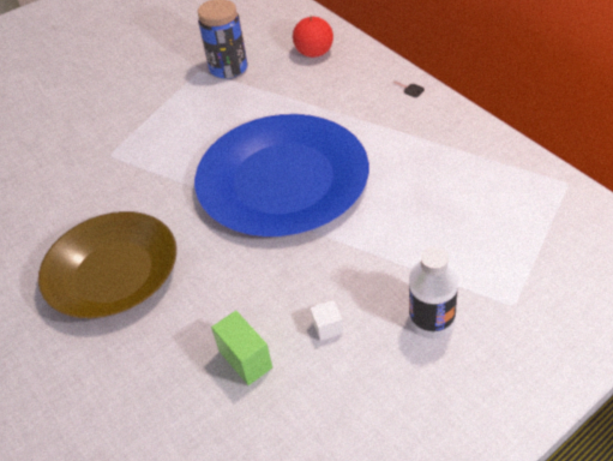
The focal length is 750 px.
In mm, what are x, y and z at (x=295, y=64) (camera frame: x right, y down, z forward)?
(-18, -280, 1253)

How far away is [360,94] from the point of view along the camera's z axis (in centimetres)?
118.5

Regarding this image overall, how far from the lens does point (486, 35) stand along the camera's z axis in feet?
4.345

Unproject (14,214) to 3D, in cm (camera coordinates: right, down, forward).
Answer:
(-40.3, -2.4, 107.8)

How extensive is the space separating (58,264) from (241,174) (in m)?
0.270

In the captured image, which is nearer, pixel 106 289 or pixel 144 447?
pixel 144 447

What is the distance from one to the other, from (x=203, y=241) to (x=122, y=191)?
0.163 metres

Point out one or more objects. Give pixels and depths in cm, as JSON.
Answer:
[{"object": "bottle", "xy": [433, 294], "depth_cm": 81.3}, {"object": "box", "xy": [242, 347], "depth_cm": 83.4}, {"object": "plate", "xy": [107, 264], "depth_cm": 99.5}, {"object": "cube", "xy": [326, 319], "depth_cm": 87.3}]

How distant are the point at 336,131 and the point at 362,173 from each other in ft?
0.327

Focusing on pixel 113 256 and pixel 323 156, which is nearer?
pixel 113 256

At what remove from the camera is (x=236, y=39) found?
1191 millimetres

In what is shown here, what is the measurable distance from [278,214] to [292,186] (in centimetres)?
5.4

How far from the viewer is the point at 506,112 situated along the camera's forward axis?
1.391 m

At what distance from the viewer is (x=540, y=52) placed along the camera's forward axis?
4.050ft

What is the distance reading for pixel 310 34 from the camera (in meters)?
1.213

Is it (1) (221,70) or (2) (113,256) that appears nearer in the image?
(2) (113,256)

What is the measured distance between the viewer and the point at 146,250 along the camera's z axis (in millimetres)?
1004

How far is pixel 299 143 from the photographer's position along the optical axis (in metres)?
1.113
